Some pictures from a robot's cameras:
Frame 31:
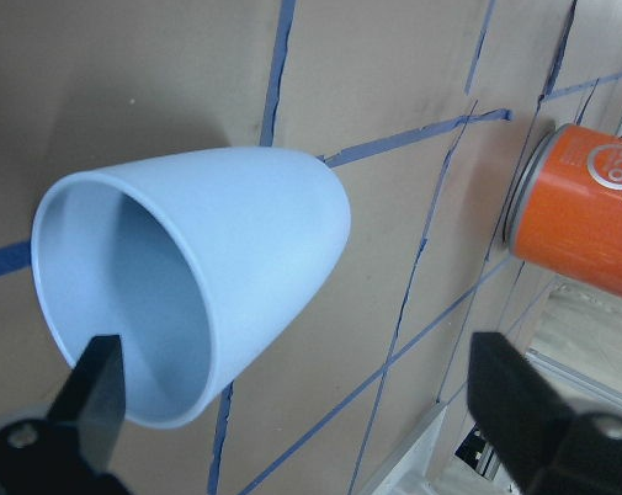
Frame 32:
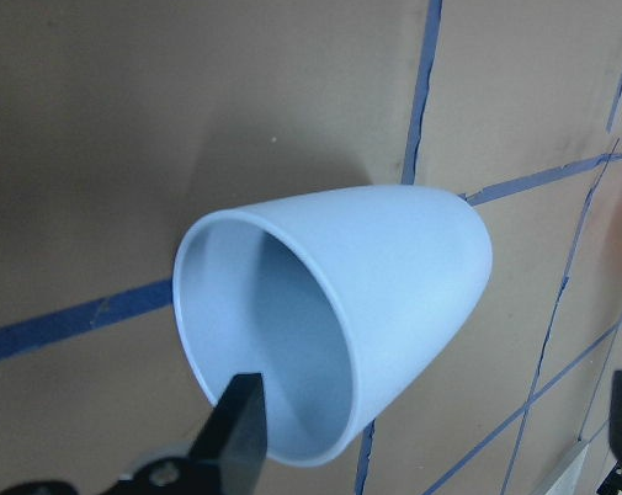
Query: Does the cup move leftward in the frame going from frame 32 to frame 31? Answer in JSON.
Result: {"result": "yes"}
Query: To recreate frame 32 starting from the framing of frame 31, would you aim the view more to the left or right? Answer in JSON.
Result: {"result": "left"}
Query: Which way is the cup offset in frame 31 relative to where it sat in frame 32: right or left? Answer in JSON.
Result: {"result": "left"}
